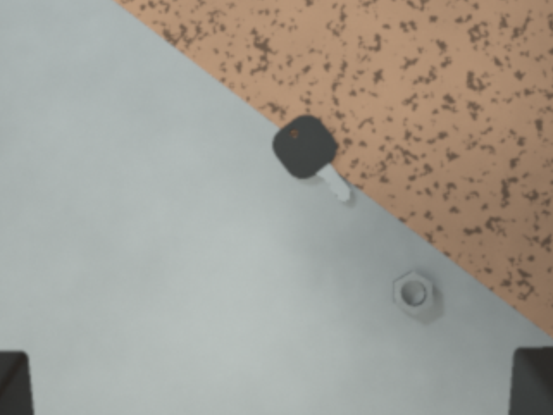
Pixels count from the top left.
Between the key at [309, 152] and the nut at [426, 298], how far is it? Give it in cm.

8.2 cm

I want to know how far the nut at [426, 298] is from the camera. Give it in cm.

28.5 cm

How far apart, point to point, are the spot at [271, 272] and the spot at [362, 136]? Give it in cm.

7.6 cm

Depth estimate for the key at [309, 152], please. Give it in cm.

29.8 cm

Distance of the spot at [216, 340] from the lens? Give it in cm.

30.2 cm

